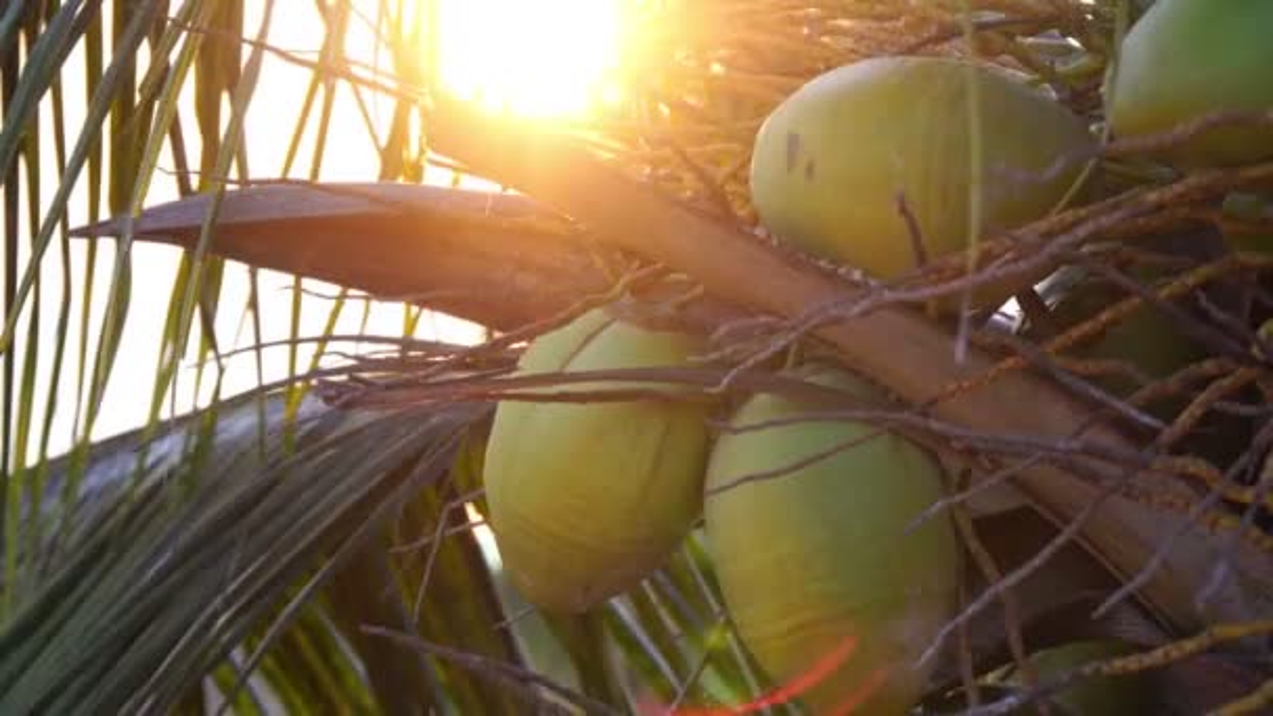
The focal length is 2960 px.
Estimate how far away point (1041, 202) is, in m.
2.074
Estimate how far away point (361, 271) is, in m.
2.439
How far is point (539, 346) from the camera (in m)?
2.302
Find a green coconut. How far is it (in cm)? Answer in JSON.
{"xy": [907, 158], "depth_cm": 205.7}
